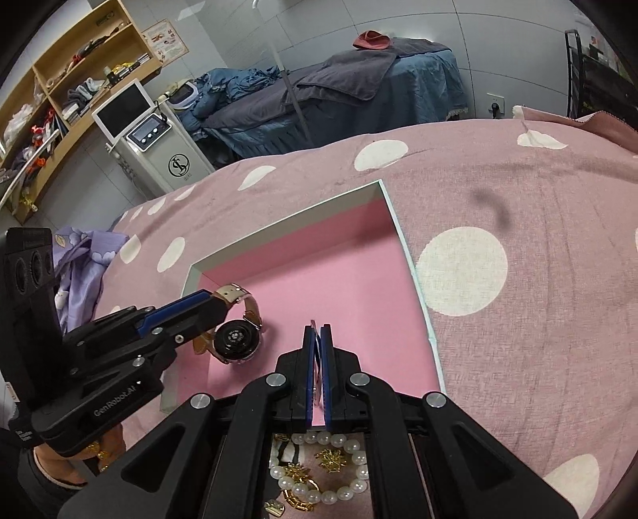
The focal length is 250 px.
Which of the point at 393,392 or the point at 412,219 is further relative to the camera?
the point at 412,219

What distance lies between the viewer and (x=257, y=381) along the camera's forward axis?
0.077 meters

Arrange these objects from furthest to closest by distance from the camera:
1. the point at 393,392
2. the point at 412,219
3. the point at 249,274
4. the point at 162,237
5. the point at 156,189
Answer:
the point at 156,189 > the point at 162,237 > the point at 249,274 > the point at 412,219 > the point at 393,392

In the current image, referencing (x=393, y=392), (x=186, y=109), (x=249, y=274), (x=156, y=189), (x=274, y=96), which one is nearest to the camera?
(x=393, y=392)

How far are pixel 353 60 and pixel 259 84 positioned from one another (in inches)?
39.51

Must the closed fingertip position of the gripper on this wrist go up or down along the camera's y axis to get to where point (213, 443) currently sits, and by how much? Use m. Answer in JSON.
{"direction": "down", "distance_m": 0.017}

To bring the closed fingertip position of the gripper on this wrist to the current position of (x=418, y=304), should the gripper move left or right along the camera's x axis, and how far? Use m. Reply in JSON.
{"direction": "right", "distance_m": 0.065}

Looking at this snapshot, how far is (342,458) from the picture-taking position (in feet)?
0.376

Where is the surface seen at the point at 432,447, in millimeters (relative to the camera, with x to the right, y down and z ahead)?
(32, 51, 51)

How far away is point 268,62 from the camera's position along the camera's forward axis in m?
1.467

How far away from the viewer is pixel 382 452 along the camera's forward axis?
0.047m

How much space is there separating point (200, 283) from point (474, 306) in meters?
0.242

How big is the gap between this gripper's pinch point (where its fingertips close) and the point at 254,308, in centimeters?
6.9

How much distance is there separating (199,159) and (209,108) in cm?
52.0

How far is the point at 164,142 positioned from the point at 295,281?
1.376 metres

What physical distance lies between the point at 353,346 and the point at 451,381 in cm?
7.0

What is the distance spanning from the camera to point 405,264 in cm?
17.2

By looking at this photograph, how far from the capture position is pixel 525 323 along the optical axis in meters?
0.105

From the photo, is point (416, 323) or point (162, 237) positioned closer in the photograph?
point (416, 323)

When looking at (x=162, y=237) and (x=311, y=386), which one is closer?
(x=311, y=386)

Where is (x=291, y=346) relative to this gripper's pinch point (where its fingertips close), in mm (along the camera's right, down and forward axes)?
(-22, 23, 53)

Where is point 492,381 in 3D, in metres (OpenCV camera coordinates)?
(0.097, 0.063, 0.101)

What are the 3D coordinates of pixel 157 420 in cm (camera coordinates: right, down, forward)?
(-17.0, 16.0, 17.9)

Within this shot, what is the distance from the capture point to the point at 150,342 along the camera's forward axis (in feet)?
0.327

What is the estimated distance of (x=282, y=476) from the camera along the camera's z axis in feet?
0.357

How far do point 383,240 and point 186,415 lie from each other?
0.179 metres

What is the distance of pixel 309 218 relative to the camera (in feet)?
0.622
